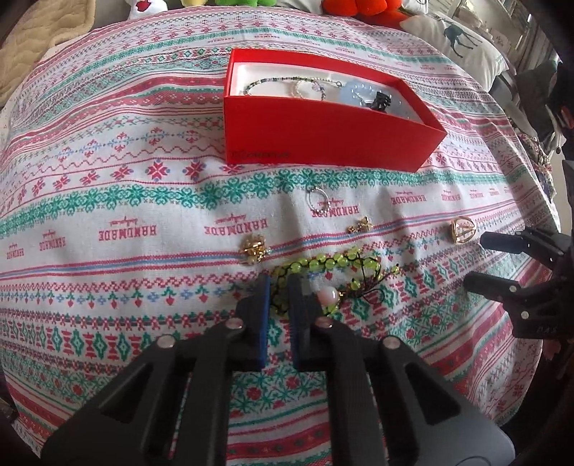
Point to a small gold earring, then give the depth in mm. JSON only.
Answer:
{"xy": [358, 225], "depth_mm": 149}

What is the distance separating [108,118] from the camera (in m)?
0.14

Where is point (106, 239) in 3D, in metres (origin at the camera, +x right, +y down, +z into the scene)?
(-0.105, 0.008, 0.105)

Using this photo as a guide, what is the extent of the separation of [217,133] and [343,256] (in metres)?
0.14

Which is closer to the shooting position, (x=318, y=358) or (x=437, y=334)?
(x=318, y=358)

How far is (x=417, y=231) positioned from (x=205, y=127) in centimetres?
19.7

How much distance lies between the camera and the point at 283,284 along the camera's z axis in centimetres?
12.1

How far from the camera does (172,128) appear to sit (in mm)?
150

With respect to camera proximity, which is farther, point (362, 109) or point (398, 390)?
point (362, 109)

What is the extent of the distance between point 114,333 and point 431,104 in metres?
0.49

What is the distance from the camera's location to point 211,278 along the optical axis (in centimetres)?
11.6

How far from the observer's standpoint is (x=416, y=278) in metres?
0.14

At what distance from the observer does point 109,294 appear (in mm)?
97

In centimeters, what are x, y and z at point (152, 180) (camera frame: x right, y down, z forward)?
(-8.6, -3.1, 13.3)

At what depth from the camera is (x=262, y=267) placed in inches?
4.96

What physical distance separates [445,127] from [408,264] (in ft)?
0.87

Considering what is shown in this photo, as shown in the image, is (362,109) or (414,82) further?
(414,82)

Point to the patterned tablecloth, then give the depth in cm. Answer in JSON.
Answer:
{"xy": [107, 186], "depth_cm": 11.5}

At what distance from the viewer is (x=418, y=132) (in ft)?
0.44
